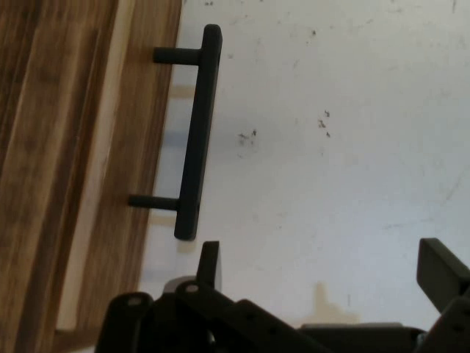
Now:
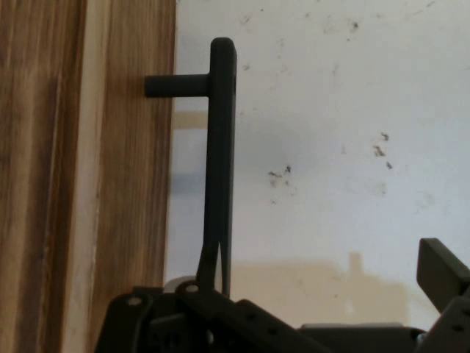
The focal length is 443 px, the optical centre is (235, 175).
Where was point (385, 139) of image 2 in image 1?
[327, 115]
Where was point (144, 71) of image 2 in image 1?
[154, 43]
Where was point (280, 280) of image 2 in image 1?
[239, 214]
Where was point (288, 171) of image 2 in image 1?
[254, 134]
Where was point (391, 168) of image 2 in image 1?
[329, 136]
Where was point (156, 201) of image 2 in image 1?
[151, 143]
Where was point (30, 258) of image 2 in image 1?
[67, 144]
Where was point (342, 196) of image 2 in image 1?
[292, 155]
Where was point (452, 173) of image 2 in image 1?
[373, 144]
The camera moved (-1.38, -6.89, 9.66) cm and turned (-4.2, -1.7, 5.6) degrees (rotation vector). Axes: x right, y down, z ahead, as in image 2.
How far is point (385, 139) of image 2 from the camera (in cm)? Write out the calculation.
In image 1: (327, 115)
Lens distortion: small
Without the rotation = (327, 115) rotated by (4.2, 1.7, -5.6) degrees = (334, 72)
Parallax in y = 72 - 139 = -67 px
Pixels from centre = 72 - 175 = -103 px
Depth = (focal length * move down - pixels from centre * move ahead) / parallax = (443 * (-6.89) - (-103) * 9.66) / (-67) = (-3052.27 - (-994.98)) / (-67) = -2057.29 / (-67) = 30.7 cm
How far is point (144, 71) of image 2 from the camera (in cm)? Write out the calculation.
In image 1: (154, 43)
Lens distortion: small
Without the rotation = (154, 43) rotated by (4.2, 1.7, -5.6) degrees = (151, 16)
Parallax in y = 16 - 71 = -55 px
Pixels from centre = 16 - 175 = -159 px
Depth = (focal length * move down - pixels from centre * move ahead) / parallax = (443 * (-6.89) - (-159) * 9.66) / (-55) = (-3052.27 - (-1535.94)) / (-55) = -1516.33 / (-55) = 27.6 cm
